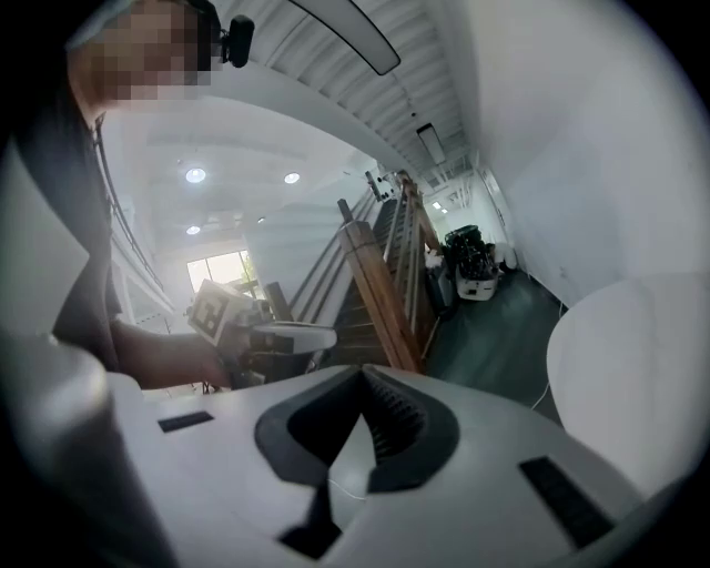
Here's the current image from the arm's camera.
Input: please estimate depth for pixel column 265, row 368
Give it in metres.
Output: about 0.18 metres
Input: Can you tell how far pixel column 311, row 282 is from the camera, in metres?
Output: about 2.33 metres
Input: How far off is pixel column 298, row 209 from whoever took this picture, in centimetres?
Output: about 258 centimetres
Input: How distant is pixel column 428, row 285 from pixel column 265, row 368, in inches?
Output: about 82 inches
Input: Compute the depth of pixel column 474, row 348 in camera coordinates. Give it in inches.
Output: about 50 inches
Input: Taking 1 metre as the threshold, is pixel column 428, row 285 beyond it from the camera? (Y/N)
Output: Y
